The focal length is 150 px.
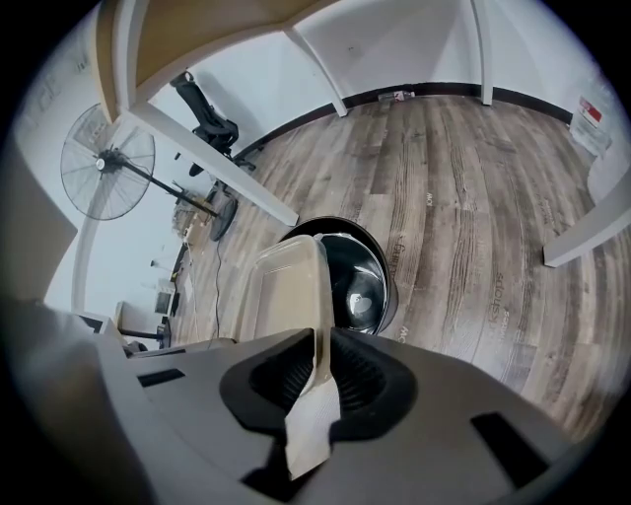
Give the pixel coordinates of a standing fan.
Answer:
[106,164]

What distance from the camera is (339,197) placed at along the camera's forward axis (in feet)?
1.965

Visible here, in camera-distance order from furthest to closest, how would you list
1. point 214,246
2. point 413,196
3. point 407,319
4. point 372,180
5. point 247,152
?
1. point 247,152
2. point 214,246
3. point 372,180
4. point 413,196
5. point 407,319

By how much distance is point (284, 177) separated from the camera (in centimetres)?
90.3

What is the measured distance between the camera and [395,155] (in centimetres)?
53.0

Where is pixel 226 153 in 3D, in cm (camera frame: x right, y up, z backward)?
(-97.8, 105.6, -126.5)

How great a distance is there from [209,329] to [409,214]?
126.0 cm

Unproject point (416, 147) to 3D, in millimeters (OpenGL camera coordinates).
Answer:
(412, 448, -491)

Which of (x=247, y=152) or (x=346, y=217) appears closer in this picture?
(x=346, y=217)

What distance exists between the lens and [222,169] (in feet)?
1.211

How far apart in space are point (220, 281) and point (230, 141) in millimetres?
1287

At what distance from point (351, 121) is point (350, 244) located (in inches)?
39.79

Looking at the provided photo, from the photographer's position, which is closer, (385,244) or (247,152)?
(385,244)

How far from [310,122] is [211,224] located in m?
1.434

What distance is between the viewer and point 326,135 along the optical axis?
33.58 inches

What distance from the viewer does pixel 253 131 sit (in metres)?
1.364

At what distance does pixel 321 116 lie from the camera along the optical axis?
3.364 feet

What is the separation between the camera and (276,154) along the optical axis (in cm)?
114.4
